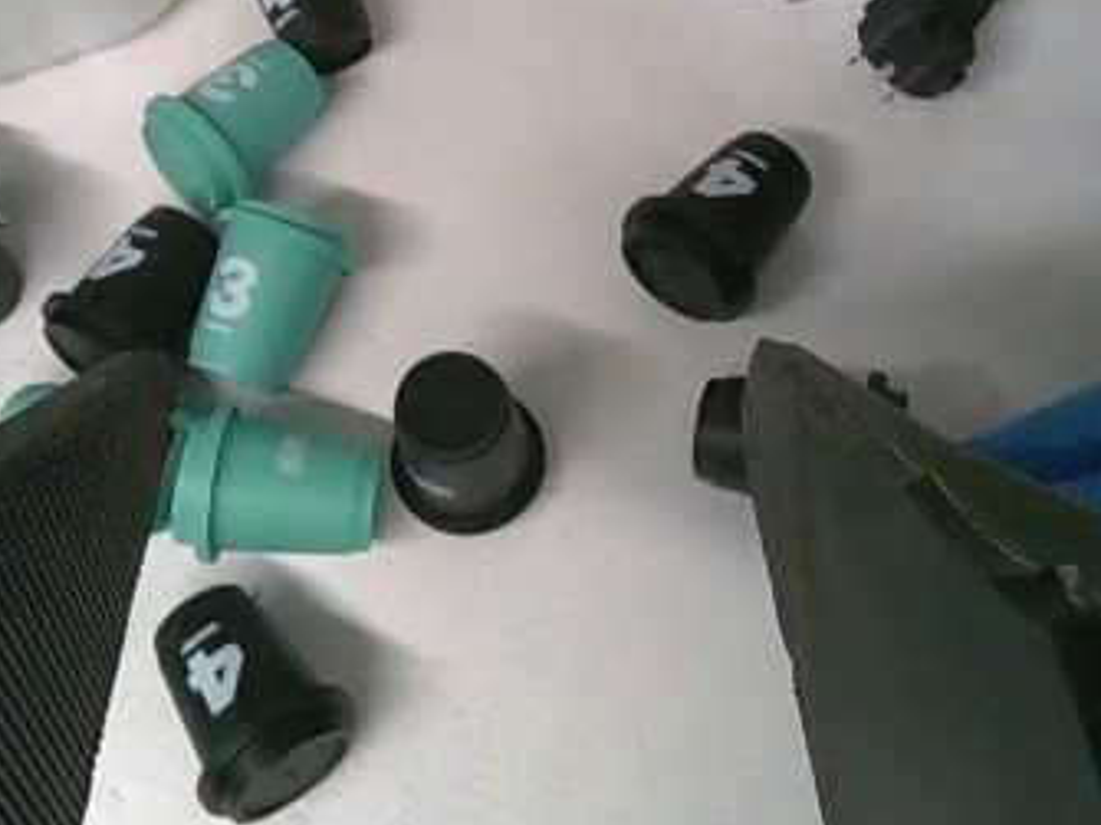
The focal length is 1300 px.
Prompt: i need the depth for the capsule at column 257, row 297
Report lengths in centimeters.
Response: Its depth is about 30.8 cm.

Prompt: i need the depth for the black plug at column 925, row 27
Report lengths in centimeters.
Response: Its depth is about 32.3 cm.

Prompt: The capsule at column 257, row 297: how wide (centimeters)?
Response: Probably around 3.0 cm.

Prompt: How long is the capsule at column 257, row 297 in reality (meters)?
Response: Somewhere around 0.044 m.

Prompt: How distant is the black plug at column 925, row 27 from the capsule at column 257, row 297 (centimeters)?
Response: Somewhere around 17.8 cm.

